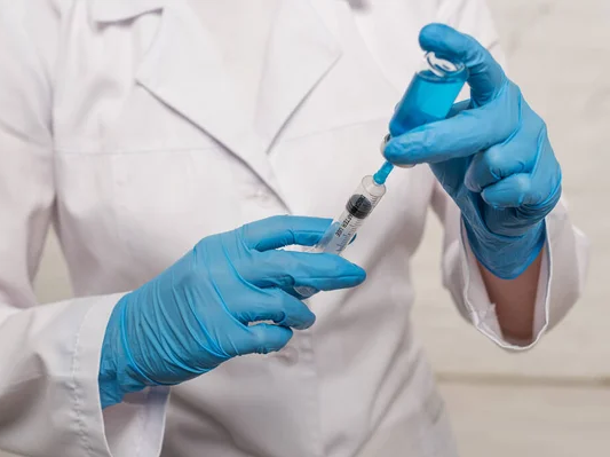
**narrower than 40 millimetres, the vial? Reply YES or NO.**
YES

**the syringe barrel at (348, 222), width
Roughly is fine. Write numbers in words.**
Thirteen millimetres

